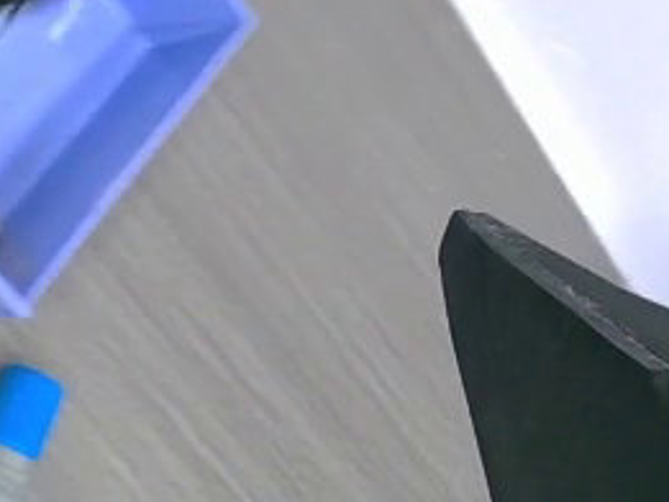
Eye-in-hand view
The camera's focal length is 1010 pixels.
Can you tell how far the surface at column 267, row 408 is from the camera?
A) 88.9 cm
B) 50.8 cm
B
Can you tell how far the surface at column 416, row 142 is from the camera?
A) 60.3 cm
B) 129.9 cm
A
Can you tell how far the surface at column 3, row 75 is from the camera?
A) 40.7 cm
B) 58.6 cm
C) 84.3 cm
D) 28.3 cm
A
